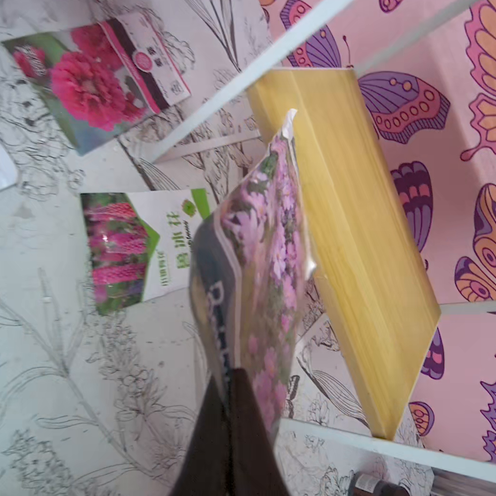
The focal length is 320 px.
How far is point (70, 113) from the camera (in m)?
0.306
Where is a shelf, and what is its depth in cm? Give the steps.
Pixel: (348, 222)
Opposite edges: (294, 69), (412, 388)
Size in pixels = √((412 − 294)² + (388 − 69)²) = 340 px
True size ≈ 28.5 cm
Depth = focal length × true size / size in pixels = 320 × 28.5 / 340 = 26.8 cm
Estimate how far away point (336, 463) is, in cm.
44.5
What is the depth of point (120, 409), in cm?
27.9
